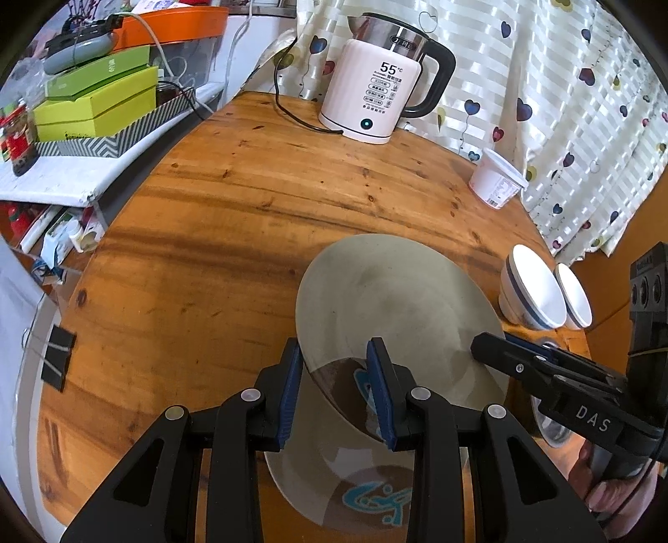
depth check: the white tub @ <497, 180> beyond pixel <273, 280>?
Yes.

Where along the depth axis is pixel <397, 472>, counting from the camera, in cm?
11.2 cm.

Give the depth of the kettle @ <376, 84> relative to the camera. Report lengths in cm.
31.4 cm.

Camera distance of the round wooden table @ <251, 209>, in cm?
23.8 cm.

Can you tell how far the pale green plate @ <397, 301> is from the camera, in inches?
6.3 in.

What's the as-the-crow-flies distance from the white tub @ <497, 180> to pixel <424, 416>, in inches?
18.7 in.

